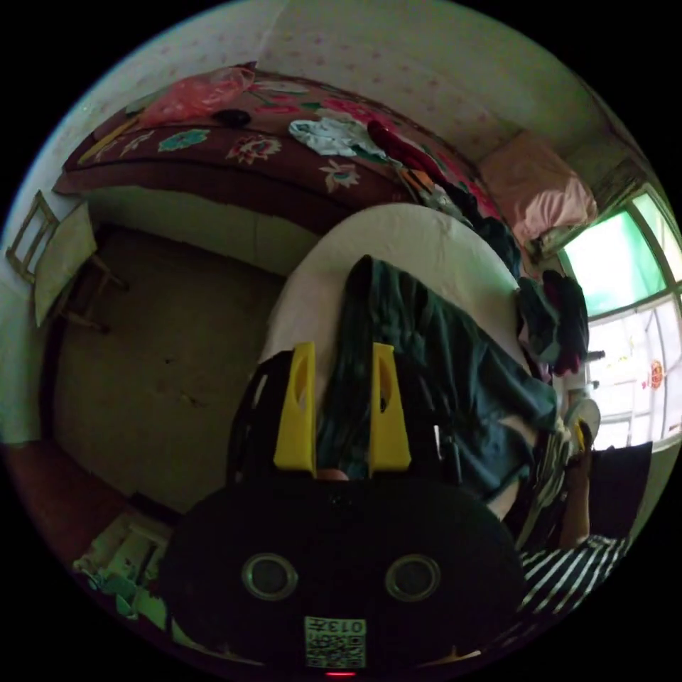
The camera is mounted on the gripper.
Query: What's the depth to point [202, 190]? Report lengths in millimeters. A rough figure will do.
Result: 548
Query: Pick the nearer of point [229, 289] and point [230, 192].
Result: point [230, 192]
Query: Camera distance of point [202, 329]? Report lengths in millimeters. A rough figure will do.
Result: 1145
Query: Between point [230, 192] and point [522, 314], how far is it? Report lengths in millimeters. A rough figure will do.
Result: 1378
